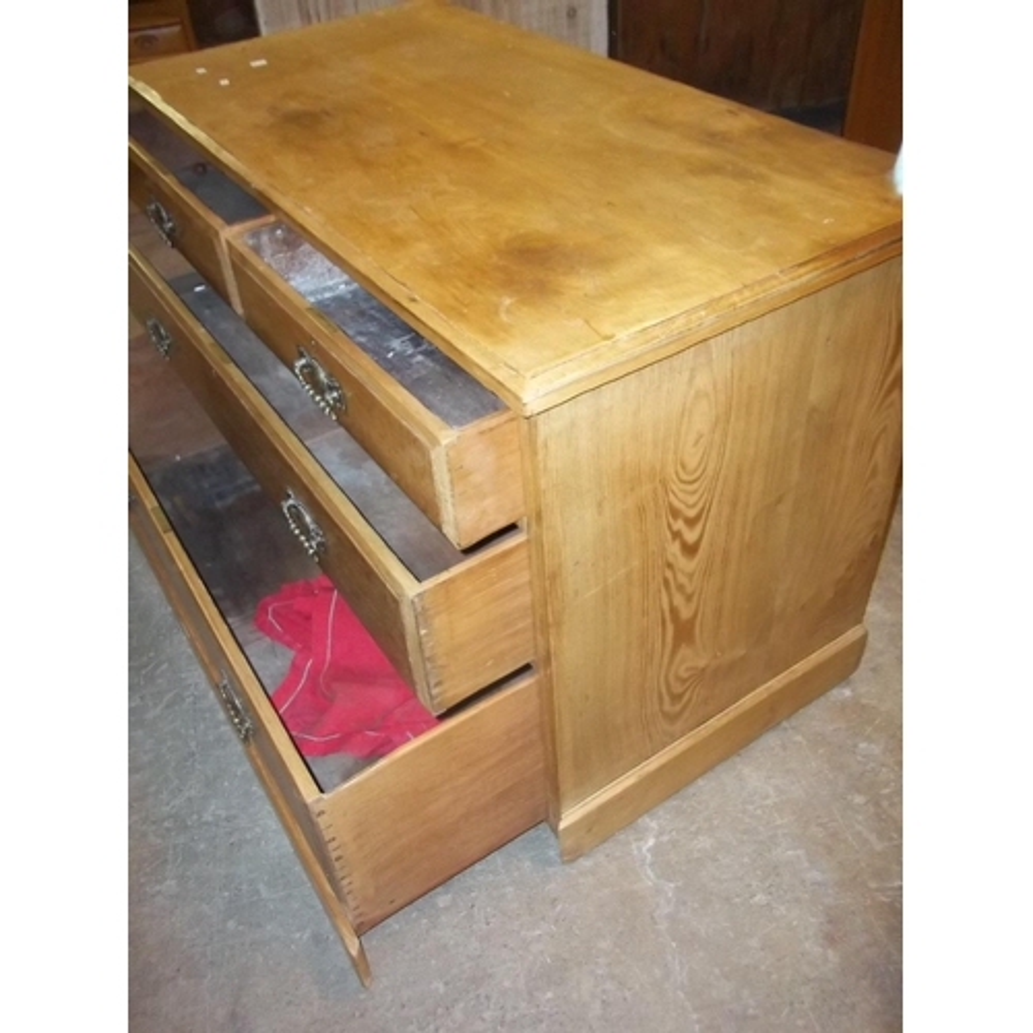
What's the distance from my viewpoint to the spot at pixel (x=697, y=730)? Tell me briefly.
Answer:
2.02 meters or so.
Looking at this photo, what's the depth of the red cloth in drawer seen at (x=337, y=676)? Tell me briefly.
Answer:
Roughly 1.99 meters.
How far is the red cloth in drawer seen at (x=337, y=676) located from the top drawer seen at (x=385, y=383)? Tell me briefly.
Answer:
Estimated: 0.55 meters.
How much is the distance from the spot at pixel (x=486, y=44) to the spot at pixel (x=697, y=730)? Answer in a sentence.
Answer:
I get 1.05 meters.
